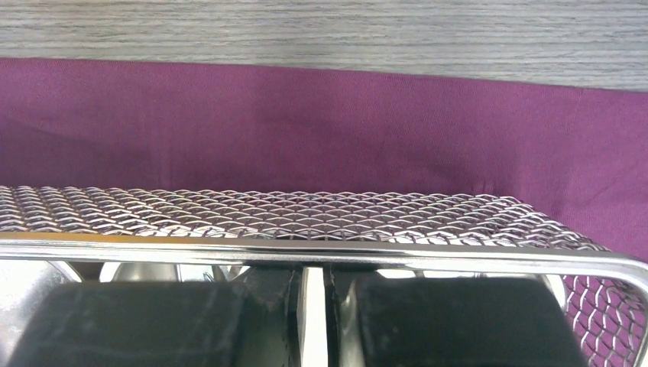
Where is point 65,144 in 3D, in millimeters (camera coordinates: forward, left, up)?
(148, 115, 19)

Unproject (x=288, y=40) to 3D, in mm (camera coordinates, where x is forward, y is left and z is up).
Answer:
(134, 13, 60)

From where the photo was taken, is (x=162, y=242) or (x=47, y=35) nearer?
(x=162, y=242)

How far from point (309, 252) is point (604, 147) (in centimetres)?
14.7

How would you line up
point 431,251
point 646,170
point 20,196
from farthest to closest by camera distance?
point 646,170, point 20,196, point 431,251

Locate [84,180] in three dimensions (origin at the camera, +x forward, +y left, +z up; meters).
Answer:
(0.153, 0.110, 0.003)

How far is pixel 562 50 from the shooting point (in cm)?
13.5

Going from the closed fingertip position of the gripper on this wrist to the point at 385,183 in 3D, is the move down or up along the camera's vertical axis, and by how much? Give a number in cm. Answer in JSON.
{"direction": "up", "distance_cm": 2.0}

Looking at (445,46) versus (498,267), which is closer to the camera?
(498,267)

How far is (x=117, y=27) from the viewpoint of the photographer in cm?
13.3

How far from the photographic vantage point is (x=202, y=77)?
138mm

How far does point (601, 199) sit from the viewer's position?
15.4 cm

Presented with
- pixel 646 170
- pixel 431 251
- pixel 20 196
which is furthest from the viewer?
pixel 646 170

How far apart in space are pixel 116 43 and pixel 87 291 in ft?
0.450

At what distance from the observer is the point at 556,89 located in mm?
139

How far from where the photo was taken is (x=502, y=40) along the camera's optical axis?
0.134 metres

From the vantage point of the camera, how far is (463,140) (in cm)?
14.6

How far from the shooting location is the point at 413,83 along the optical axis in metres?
0.138

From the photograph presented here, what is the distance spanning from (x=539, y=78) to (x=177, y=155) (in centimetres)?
16.1

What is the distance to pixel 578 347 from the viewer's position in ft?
0.100

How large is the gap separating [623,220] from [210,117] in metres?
0.200

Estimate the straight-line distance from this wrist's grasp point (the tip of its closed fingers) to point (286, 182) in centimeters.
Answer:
2.4

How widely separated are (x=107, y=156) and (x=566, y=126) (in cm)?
20.6

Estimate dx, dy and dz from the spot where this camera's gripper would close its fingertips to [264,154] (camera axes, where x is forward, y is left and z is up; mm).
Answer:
(-1, 22, 33)

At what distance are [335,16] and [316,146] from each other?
53mm

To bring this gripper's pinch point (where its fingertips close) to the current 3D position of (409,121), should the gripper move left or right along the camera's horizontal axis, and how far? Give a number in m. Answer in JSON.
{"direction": "right", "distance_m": 0.042}

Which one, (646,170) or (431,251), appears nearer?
(431,251)
